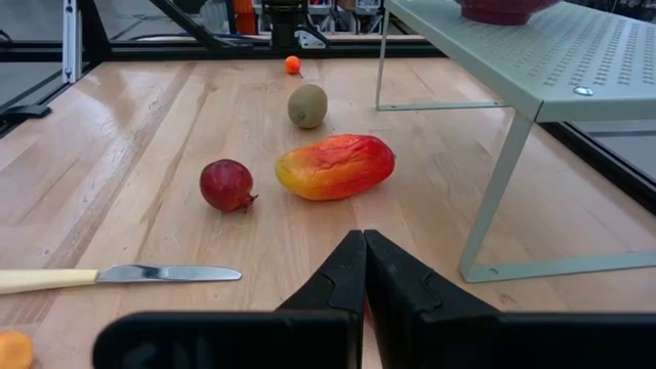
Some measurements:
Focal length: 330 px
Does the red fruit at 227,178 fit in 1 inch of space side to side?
nope

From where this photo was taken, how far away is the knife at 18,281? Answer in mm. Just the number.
244

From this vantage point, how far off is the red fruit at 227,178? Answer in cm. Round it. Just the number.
30

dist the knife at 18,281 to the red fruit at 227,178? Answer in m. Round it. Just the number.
0.17

